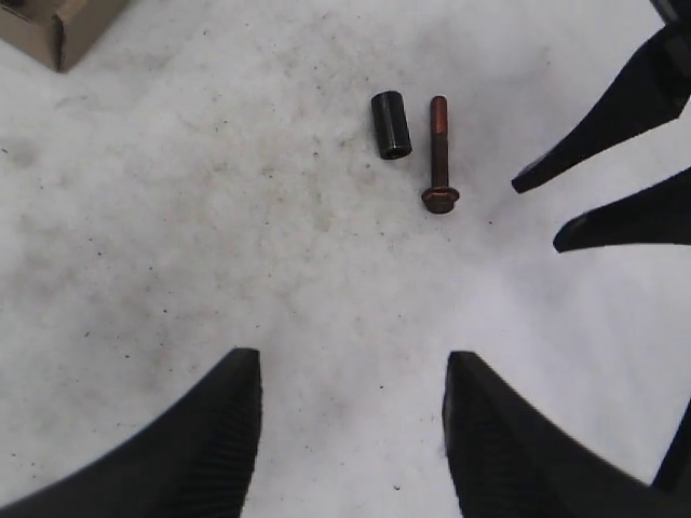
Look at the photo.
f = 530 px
Query: how far between the surface at (68, 341) and the surface at (44, 337)
Tell me briefly.
Result: Straight line: 0.3 inches.
Query: What distance is the surface at (10, 59) from the camera at? Answer in a sentence.
Result: Its depth is about 9.1 inches.
Query: Which is farther away in this picture, the surface at (463, 474) or the surface at (68, 341)? Tell me briefly.
Result: Probably the surface at (68, 341).
Query: For this image, determine the depth of the surface at (525, 498). Answer in a sentence.
Result: I'd estimate 2.9 inches.
Query: What margin of depth does the surface at (501, 77) have over the surface at (44, 337)? Tell me briefly.
Result: By about 5.6 inches.
Query: How far away does the surface at (259, 78) sit from the point where this was shot? Tell me briefly.
Result: About 10.9 inches from the camera.
Query: Let me check the distance from the surface at (259, 78) to the surface at (525, 498). Answer in a sentence.
Result: They're about 9.7 inches apart.
